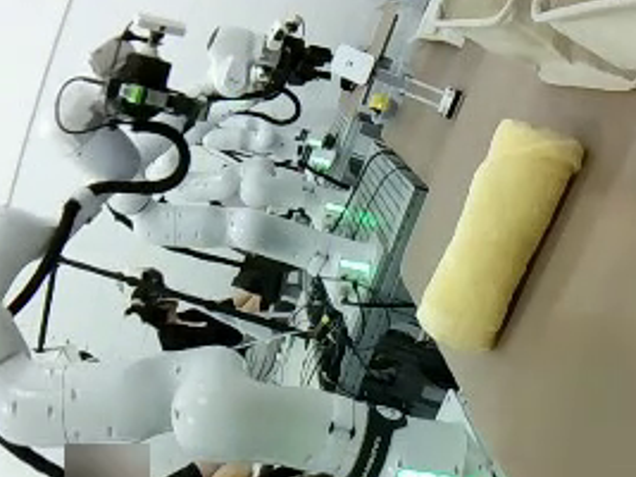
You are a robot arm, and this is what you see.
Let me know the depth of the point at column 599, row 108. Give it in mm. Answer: 745 mm
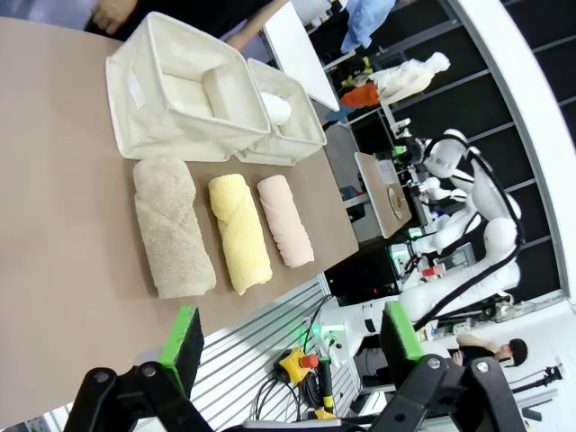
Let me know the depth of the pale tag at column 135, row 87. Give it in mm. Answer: 442 mm
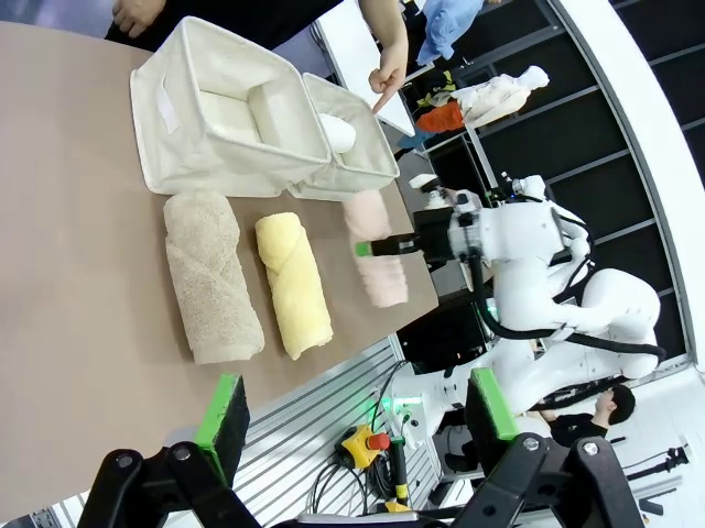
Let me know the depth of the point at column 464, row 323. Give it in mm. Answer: 1953 mm
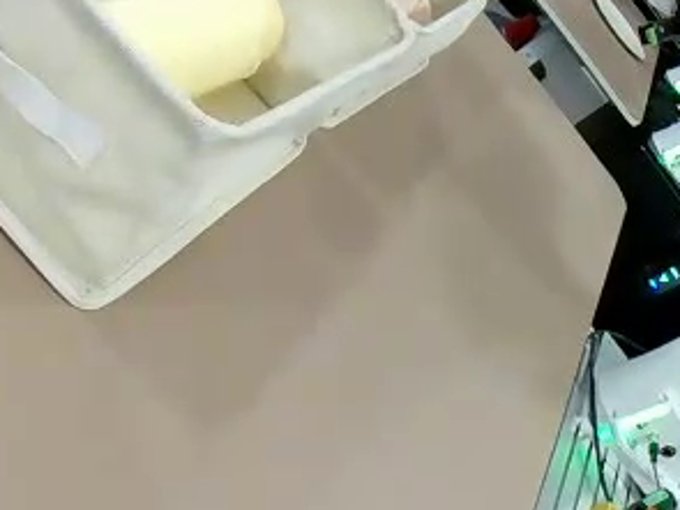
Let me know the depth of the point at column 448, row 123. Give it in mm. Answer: 863 mm
